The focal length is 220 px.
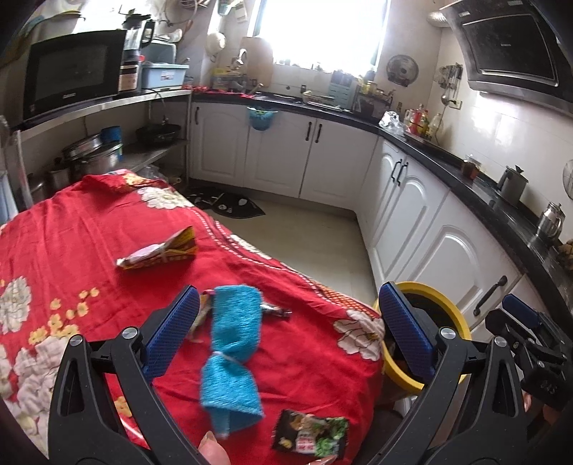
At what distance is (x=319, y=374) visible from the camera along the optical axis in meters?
0.21

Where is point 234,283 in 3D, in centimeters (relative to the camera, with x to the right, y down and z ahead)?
(-7.4, 8.0, 30.5)

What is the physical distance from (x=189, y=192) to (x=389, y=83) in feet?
6.15

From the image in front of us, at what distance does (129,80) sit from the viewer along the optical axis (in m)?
0.63

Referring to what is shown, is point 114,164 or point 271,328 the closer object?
point 271,328

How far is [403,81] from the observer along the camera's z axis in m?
1.39

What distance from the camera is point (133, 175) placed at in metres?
0.45

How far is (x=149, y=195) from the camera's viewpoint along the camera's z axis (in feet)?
1.40

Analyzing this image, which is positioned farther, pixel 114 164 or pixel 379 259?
pixel 379 259

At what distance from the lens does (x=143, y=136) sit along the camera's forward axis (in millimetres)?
1078

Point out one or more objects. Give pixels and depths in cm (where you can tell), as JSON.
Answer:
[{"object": "yellow snack wrapper", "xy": [161, 250], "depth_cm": 26.9}, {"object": "dark snack packet", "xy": [312, 433]}, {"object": "red flowered cloth", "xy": [90, 233]}, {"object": "blue towel", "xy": [233, 343], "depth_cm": 19.1}, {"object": "small sweet wrapper", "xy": [276, 311], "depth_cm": 26.8}, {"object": "microwave", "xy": [72, 72]}]

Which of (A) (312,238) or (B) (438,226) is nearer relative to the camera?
(B) (438,226)

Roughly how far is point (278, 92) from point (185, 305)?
1.94m

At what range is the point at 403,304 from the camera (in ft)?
0.28

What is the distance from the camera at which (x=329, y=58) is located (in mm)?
1448

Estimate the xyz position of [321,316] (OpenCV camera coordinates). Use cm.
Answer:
(4.8, 12.0, 28.0)

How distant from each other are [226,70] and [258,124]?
781 millimetres

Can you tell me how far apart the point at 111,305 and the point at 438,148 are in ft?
3.93
